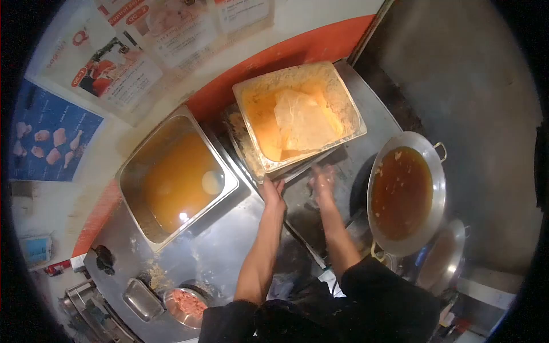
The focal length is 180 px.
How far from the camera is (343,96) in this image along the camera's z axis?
492 mm

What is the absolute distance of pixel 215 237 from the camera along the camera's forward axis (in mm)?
503

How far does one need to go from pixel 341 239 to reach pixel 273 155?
1.055ft

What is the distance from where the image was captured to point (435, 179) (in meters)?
0.56

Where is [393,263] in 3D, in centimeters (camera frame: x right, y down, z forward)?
(62.5, 52.4, 70.3)

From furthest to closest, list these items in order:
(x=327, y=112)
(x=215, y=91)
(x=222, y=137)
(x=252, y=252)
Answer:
(x=327, y=112), (x=222, y=137), (x=215, y=91), (x=252, y=252)

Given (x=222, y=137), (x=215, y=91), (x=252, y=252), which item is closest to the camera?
(x=252, y=252)

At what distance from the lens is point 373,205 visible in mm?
557

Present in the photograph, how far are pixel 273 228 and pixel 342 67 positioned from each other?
36.10 inches

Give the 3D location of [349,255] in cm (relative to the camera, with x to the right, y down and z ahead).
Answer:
(17.7, 22.4, 38.1)

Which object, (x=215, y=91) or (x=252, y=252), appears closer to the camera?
(x=252, y=252)

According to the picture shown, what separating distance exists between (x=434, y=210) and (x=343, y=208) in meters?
0.47

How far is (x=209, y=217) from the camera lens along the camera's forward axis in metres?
0.50

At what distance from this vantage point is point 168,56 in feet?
0.77

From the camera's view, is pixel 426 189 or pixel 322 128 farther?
pixel 426 189

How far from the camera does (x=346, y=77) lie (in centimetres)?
83.7

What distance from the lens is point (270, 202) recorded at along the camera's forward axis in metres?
0.46

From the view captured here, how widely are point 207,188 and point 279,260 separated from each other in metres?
0.32

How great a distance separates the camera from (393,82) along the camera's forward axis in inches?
31.22

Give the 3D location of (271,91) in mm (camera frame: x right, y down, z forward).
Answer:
(-24, -245, 537)

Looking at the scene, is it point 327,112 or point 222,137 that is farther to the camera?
point 327,112

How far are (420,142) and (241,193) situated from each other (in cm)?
73.0

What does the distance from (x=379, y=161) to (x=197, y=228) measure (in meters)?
0.66
